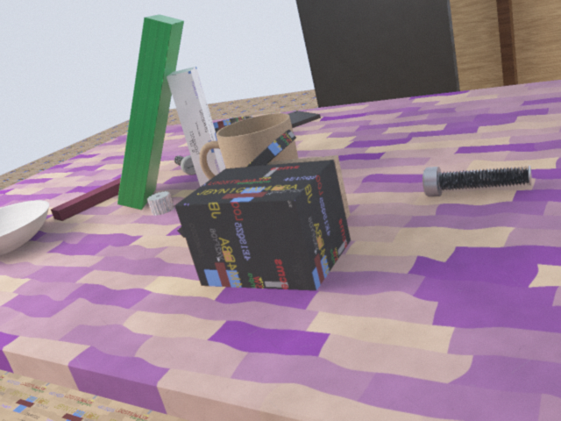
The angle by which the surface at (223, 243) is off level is 90 degrees.
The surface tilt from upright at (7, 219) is 44 degrees.
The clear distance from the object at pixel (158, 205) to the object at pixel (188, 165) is 0.119 m.
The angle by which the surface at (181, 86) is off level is 90 degrees.
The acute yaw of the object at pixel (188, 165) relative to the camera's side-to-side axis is 60 degrees.
